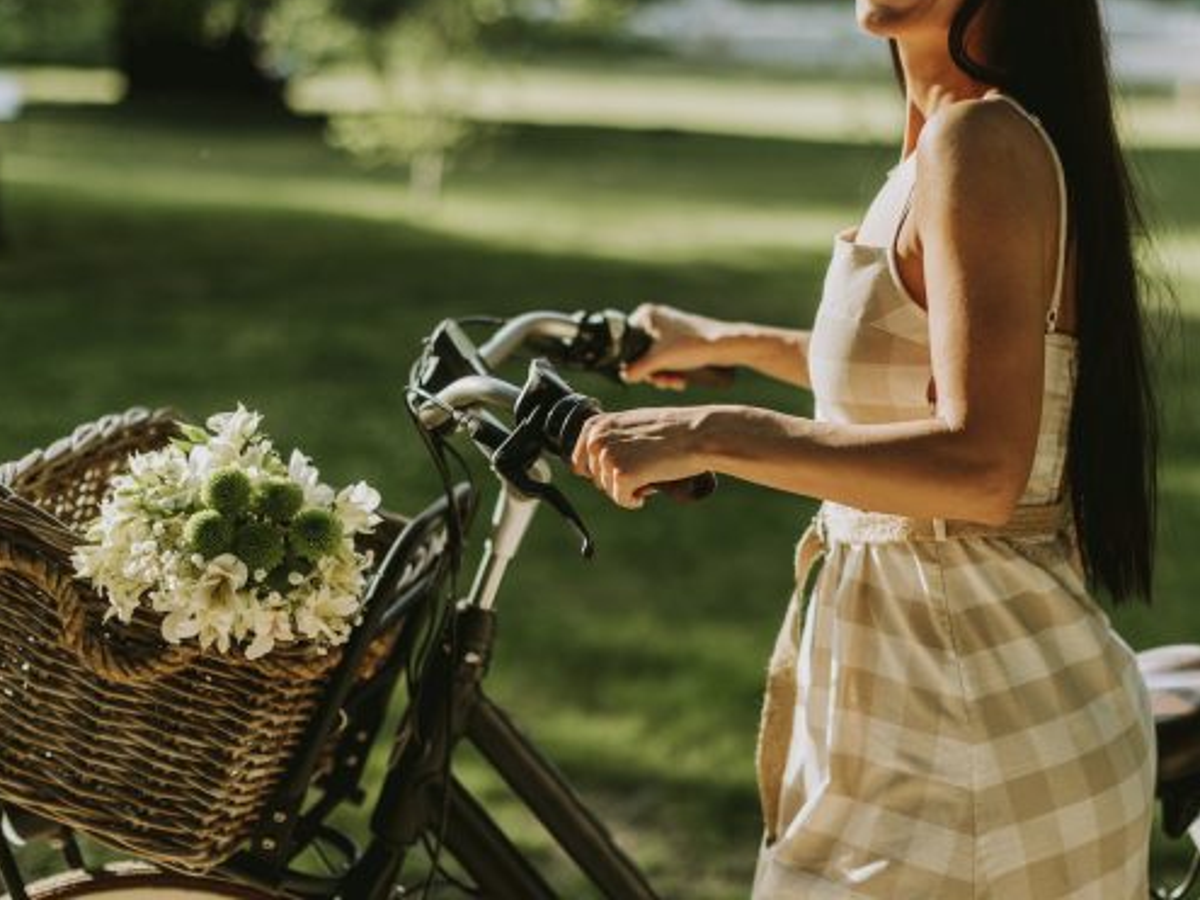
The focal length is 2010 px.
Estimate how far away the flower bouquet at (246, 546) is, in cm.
208.0
